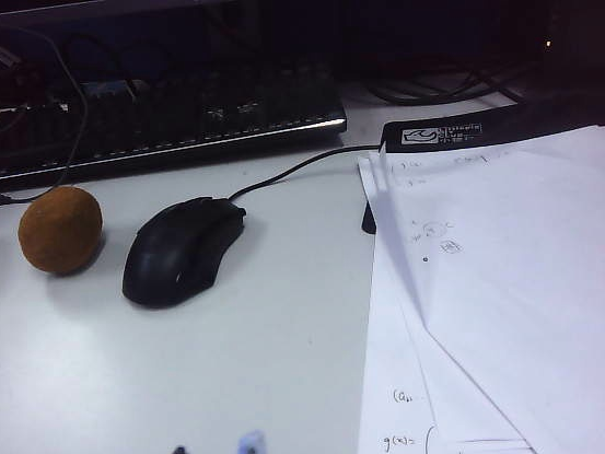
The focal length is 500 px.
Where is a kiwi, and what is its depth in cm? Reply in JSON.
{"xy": [60, 229], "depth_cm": 35.5}
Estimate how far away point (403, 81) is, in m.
0.605
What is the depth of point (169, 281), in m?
0.329
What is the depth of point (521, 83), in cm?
55.2
